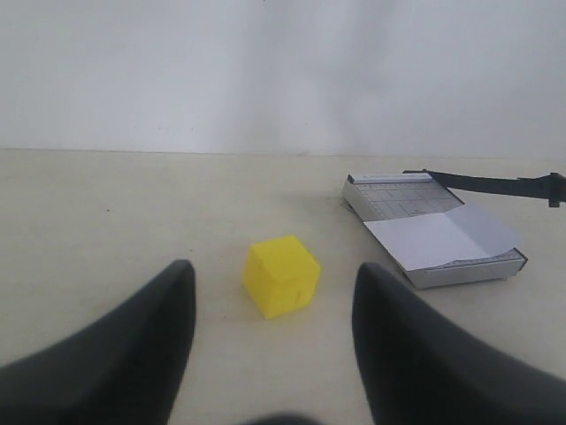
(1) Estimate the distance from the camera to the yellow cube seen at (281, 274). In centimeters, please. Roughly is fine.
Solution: Around 46 cm
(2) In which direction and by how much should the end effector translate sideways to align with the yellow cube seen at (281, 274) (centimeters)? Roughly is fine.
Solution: 1 cm right
